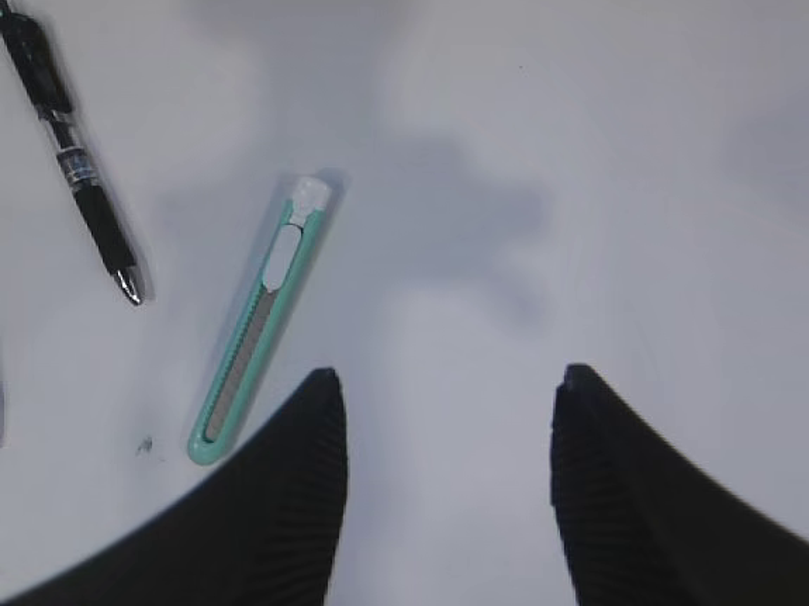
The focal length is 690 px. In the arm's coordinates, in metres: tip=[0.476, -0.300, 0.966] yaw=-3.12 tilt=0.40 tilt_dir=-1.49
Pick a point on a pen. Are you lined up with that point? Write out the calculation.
Pen: pixel (23, 35)
Going straight down, the gripper lands at: (449, 290)
Offset right in the picture ≈ -0.183 m
Offset up in the picture ≈ 0.112 m
Picture right, in the arm's axes = (cos(yaw), sin(yaw)) = (cos(-3.12), sin(-3.12)) = (-1.000, -0.022)
Picture up, in the arm's axes = (-sin(yaw), cos(yaw)) = (0.022, -1.000)
Move = offset right × picture right + offset up × picture up = -0.183 × (-1.000, -0.022) + 0.112 × (0.022, -1.000) = (0.185, -0.108) m
Goal = tip + move = (0.476, -0.300) + (0.185, -0.108) = (0.661, -0.408) m
Distance to move = √(0.185² + (-0.108)²) = 0.214 m
Lined up (within 0.02 m)? 0.214 ≥ 0.02, so no
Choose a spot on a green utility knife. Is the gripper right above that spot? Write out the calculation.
Green utility knife: pixel (268, 307)
Going straight down, the gripper lands at: (449, 290)
Offset right in the picture ≈ -0.076 m
Offset up in the picture ≈ -0.005 m
Picture right, in the arm's axes = (cos(yaw), sin(yaw)) = (cos(-3.12), sin(-3.12)) = (-1.000, -0.022)
Picture up, in the arm's axes = (-sin(yaw), cos(yaw)) = (0.022, -1.000)
Move = offset right × picture right + offset up × picture up = -0.076 × (-1.000, -0.022) + (-0.005) × (0.022, -1.000) = (0.076, 0.007) m
Goal = tip + move = (0.476, -0.300) + (0.076, 0.007) = (0.552, -0.293) m
Distance to move = √(0.076² + 0.007²) = 0.076 m
Lined up (within 0.02 m)? 0.076 ≥ 0.02, so no
